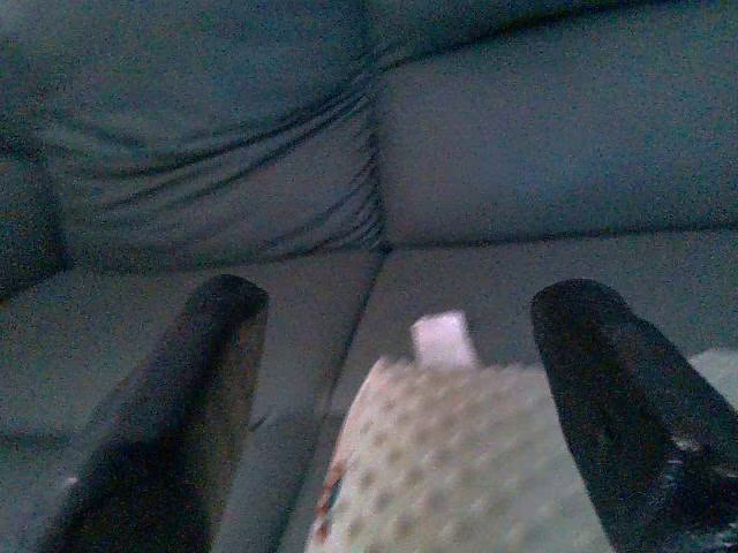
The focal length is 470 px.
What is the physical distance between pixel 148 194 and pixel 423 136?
0.386 metres

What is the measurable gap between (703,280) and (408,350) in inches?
10.95

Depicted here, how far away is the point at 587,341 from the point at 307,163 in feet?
1.935

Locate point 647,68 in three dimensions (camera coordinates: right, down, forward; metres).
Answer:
(0.297, -0.227, 0.511)

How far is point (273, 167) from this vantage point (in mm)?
631

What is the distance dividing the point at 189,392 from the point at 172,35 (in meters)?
0.639

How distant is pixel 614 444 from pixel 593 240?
514mm

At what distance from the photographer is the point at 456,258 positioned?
56.6 cm

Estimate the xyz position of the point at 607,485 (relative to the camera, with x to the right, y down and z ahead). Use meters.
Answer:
(0.036, 0.033, 0.073)

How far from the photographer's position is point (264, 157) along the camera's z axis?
0.628 metres

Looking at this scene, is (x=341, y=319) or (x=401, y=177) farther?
(x=401, y=177)

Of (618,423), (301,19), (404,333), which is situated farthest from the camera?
(301,19)

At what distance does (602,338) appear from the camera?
75 millimetres

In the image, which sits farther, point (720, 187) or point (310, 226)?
point (310, 226)

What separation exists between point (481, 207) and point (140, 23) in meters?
0.475

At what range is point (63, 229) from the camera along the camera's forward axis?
0.760 m

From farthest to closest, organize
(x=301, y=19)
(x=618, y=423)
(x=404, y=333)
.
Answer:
(x=301, y=19) → (x=404, y=333) → (x=618, y=423)

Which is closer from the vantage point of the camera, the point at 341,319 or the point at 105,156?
the point at 341,319

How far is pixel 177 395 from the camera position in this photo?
62 millimetres

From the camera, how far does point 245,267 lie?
0.645m

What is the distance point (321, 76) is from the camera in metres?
0.612

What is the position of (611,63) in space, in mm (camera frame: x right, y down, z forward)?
(263, -237, 522)

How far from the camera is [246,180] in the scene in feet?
2.079
